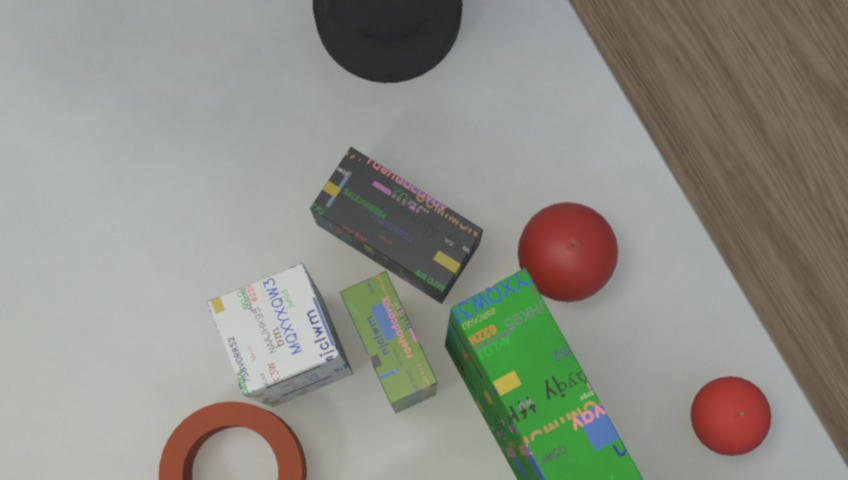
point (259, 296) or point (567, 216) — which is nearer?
point (259, 296)

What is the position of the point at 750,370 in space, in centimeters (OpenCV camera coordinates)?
(27.3, 10.9, 116.3)

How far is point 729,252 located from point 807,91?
25.6 cm

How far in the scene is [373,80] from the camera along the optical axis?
1.20 meters

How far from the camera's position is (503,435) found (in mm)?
1029

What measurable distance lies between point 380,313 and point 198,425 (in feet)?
0.69

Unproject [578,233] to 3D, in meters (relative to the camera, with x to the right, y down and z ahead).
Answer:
(0.123, -0.005, 1.106)

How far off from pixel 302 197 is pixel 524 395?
1.236ft

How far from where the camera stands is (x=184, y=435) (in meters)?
1.11

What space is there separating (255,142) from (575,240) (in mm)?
292

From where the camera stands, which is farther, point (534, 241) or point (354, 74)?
point (354, 74)

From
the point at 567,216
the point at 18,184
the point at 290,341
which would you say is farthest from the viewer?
the point at 18,184

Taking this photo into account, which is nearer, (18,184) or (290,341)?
(290,341)

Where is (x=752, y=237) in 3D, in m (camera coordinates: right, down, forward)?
(0.451, -0.003, 1.910)

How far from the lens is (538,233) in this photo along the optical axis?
1.11m

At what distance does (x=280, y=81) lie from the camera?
120.3cm

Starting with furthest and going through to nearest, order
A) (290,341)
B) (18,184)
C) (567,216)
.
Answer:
(18,184) → (567,216) → (290,341)

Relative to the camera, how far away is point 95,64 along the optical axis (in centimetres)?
120.6

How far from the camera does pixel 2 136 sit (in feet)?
3.92

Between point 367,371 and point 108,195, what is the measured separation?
0.27 m

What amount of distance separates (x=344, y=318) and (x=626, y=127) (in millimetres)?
292

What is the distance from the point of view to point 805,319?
1.89m

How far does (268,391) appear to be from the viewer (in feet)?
3.32
